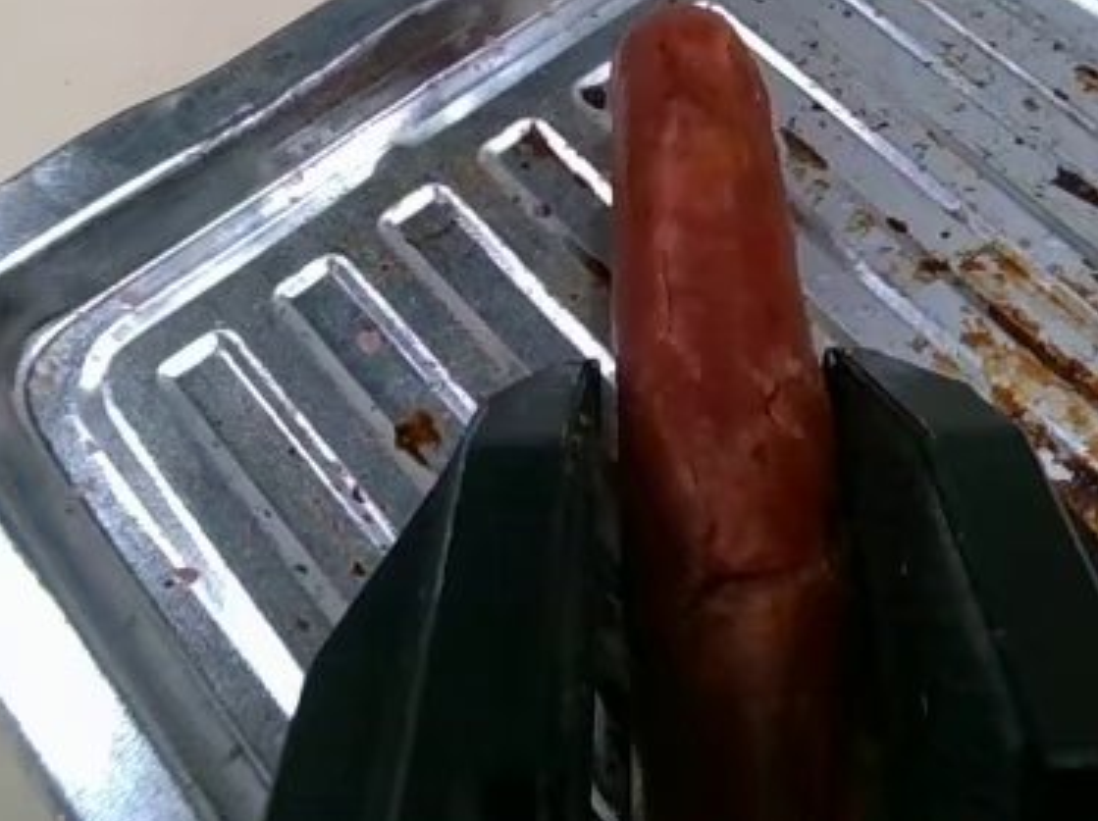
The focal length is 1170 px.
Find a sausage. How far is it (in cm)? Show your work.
Pixel: (722, 442)
Opposite edges: (623, 511), (835, 498)
Size in pixels = sqrt((835 - 623)**2 + (511 - 498)**2) = 212 px
True size ~ 1.6 cm
Depth = focal length * true size / size in pixels = 1170 * 1.6 / 212 = 8.8 cm
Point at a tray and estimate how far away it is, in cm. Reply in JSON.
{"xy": [175, 360], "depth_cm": 11.5}
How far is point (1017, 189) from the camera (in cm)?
12.9
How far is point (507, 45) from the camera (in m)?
0.136
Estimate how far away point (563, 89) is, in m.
0.133
